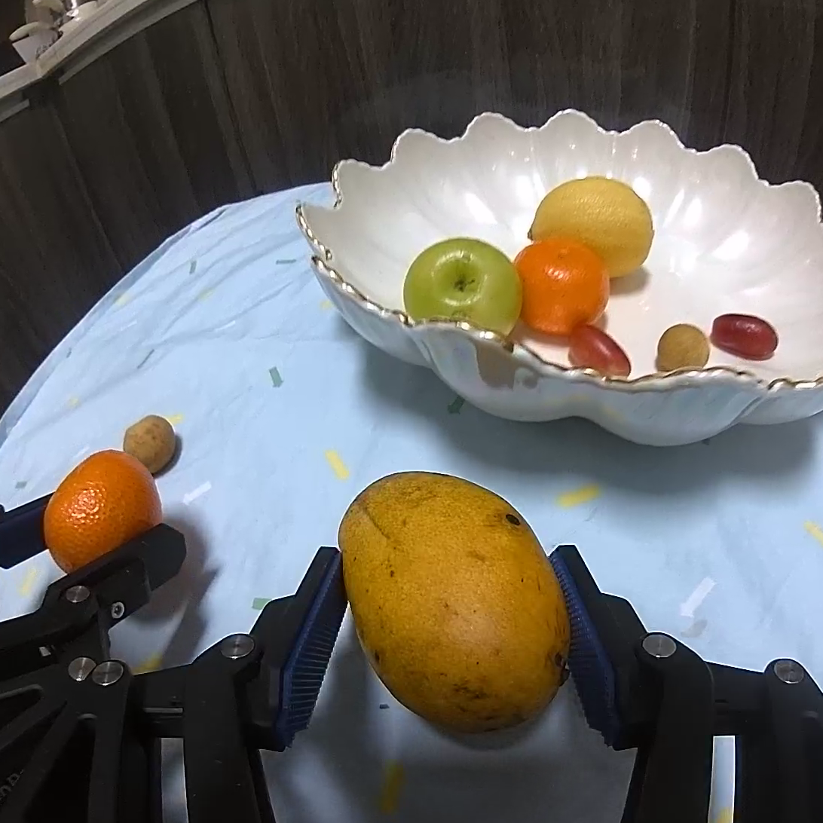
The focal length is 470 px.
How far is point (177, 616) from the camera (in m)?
0.141
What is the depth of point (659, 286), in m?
0.226
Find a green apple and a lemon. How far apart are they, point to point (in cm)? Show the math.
Green apple: pixel (463, 283), depth ≈ 17.0 cm
Lemon: pixel (594, 225), depth ≈ 19.3 cm
Offset across the image ≈ 7.4 cm
Depth offset = 19.3 − 17.0 = 2.3 cm
Straight-line distance = √(offset across the image² + depth offset²) = √(7.4² + 2.3²) = 7.7 cm
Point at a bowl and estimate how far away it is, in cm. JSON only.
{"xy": [628, 397], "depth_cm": 11.2}
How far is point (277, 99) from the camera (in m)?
0.437
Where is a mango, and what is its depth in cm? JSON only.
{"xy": [453, 600], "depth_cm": 8.9}
